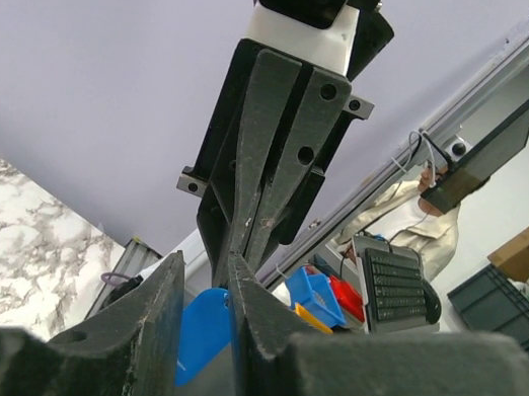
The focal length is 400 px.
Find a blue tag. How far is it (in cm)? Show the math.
Location: (205, 335)
Edges: (201, 369), (210, 289)
Span in the image = √((210 - 201)² + (369 - 289)²) = 81 px
Real span ≈ 3.1 cm
Depth = focal length · real span / span in the image = 400 · 3.1 / 81 = 15.3 cm
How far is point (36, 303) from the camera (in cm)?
62.5
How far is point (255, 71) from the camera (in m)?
0.19
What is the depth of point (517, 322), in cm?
212.5
